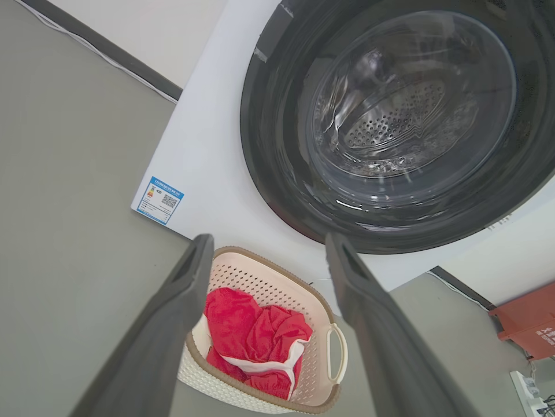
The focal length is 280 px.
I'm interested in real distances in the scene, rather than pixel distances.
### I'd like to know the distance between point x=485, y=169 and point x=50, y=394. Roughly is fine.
779 millimetres

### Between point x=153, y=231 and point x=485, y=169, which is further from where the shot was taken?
point x=153, y=231

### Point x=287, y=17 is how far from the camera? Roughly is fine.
359 millimetres

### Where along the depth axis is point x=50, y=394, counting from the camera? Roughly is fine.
374 millimetres

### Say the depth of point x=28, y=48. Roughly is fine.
700 millimetres

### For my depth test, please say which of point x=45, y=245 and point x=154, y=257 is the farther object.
point x=154, y=257

